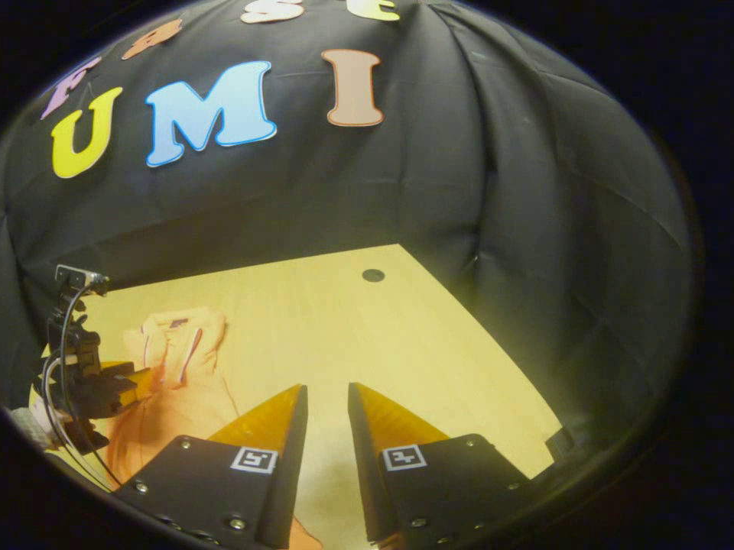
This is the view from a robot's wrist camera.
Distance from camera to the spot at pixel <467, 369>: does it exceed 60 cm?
No.

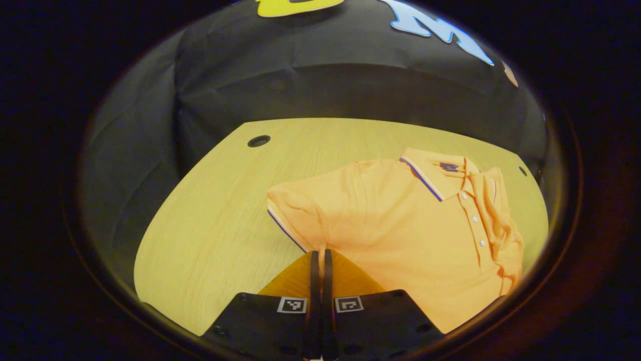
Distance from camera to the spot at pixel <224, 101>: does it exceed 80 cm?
No.

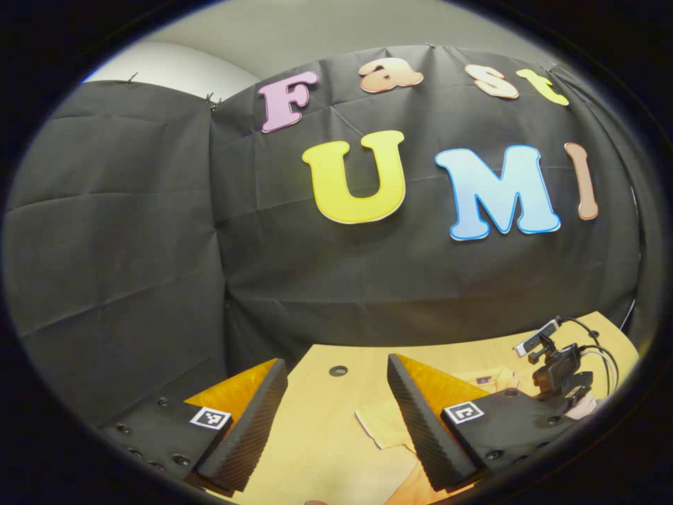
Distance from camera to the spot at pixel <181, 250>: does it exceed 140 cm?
No.

